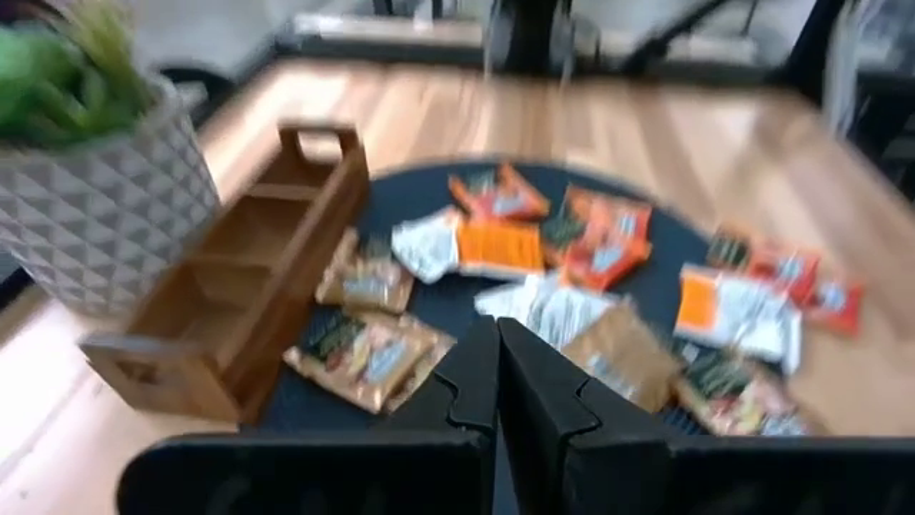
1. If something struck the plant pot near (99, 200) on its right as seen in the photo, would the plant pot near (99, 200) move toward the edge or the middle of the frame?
the edge
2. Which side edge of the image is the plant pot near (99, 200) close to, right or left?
left
